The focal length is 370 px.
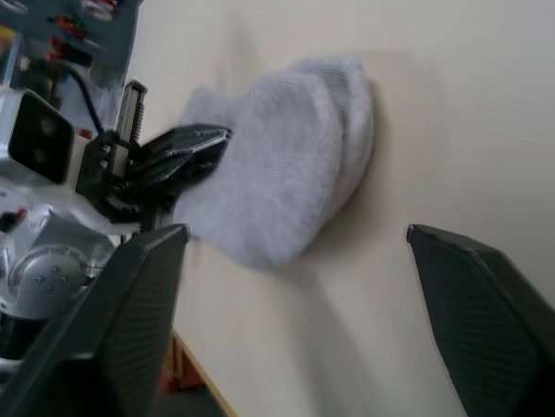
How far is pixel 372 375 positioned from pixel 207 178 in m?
0.126

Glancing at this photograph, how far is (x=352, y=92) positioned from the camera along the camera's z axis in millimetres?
126

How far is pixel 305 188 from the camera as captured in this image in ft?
0.382

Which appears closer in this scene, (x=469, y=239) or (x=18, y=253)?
(x=469, y=239)

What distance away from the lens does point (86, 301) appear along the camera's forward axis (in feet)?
0.203

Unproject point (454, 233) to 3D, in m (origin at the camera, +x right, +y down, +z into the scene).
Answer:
(0.044, 0.006, 0.092)

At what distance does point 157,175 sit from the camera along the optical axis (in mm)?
207

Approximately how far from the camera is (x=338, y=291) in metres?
0.134

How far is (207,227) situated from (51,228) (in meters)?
0.160

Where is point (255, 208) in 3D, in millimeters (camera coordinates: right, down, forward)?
(-8, 0, 142)

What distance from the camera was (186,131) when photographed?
0.647 ft

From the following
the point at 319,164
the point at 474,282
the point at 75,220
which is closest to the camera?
the point at 474,282

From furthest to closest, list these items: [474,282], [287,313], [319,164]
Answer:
[287,313], [319,164], [474,282]

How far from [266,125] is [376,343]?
9.3 cm

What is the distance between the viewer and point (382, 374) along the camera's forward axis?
113 millimetres

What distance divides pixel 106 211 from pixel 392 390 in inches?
7.45

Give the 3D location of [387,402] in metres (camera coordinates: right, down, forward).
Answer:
(0.033, 0.057, 0.109)

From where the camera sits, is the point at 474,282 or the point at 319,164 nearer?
the point at 474,282

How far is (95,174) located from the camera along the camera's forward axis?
211mm

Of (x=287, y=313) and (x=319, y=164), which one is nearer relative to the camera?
(x=319, y=164)

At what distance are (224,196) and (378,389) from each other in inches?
4.03

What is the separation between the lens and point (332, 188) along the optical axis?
0.114 meters

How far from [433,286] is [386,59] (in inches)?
3.10
